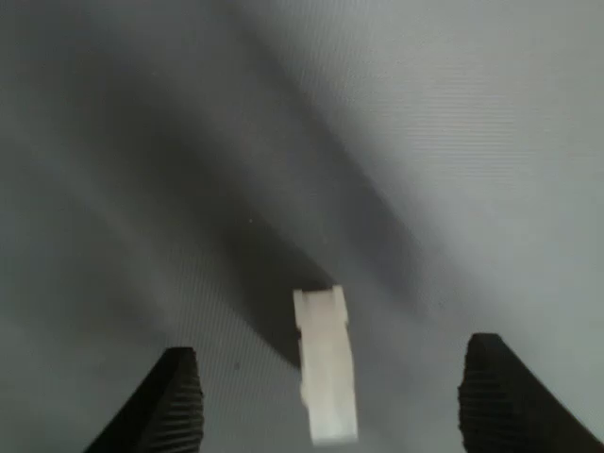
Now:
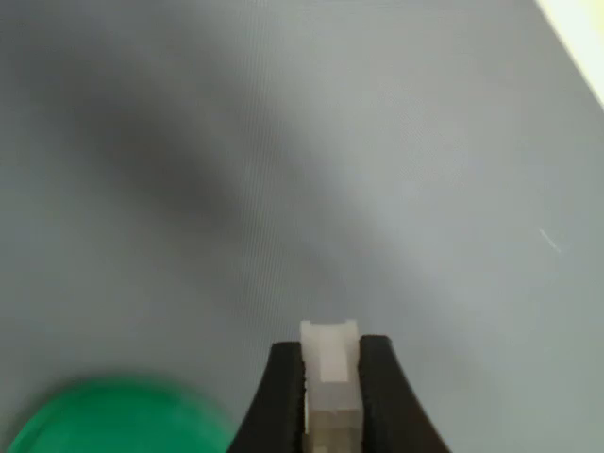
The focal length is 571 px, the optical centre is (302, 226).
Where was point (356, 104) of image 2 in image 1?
[394, 157]
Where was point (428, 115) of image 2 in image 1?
[500, 179]
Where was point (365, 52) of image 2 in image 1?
[416, 83]
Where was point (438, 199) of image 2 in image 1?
[498, 292]
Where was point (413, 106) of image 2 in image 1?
[479, 165]
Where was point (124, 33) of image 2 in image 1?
[47, 31]
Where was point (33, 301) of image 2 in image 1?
out of view
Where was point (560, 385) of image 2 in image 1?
out of view
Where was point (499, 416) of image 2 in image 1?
out of view
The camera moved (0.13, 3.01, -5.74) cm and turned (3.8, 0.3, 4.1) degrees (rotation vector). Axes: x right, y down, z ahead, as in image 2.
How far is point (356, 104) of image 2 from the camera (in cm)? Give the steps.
In image 1: (394, 157)
Lens distortion: small
With the camera's turn undone = (394, 157) rotated by (-3.8, -0.3, -4.1) degrees = (387, 189)
Parallax in y = 189 − 104 = 85 px
Pixels from centre = 189 − 226 = -37 px
Depth = (focal length × move down − pixels from centre × move ahead) / parallax = (571 × 3.01 − (-37) × (-5.74)) / 85 = (1718.71 − 212.38) / 85 = 1506.33 / 85 = 17.7 cm
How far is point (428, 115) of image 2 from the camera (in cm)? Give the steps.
In image 1: (500, 179)
Lens distortion: small
With the camera's turn undone = (500, 179) rotated by (-3.8, -0.3, -4.1) degrees = (493, 203)
Parallax in y = 203 − 115 = 88 px
Pixels from centre = 203 − 226 = -23 px
Depth = (focal length × move down − pixels from centre × move ahead) / parallax = (571 × 3.01 − (-23) × (-5.74)) / 88 = (1718.71 − 132.02) / 88 = 1586.69 / 88 = 18.0 cm
